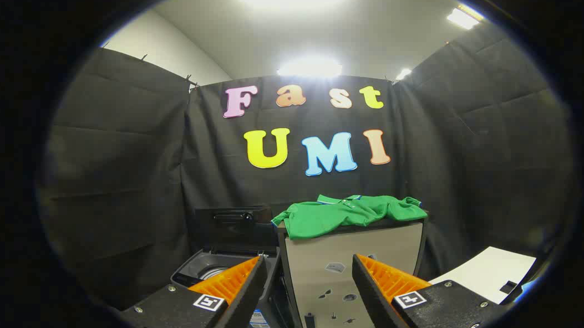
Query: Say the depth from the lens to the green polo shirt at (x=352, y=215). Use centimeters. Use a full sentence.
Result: The depth of the green polo shirt at (x=352, y=215) is 39.9 cm.
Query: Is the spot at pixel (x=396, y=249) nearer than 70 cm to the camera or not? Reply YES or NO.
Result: YES
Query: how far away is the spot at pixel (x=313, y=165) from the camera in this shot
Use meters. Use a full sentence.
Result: Relative to the camera, the spot at pixel (x=313, y=165) sits at a depth of 1.209 m.
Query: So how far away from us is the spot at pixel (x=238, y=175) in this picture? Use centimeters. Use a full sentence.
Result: The spot at pixel (x=238, y=175) sits 118.4 cm from the camera.
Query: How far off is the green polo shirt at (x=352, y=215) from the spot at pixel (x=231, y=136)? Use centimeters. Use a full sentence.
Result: Measured point to point, the spot at pixel (x=231, y=136) and the green polo shirt at (x=352, y=215) are 107.9 cm apart.
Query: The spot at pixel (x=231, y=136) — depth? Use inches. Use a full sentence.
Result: The z-distance from the camera to the spot at pixel (x=231, y=136) is 48.6 in.
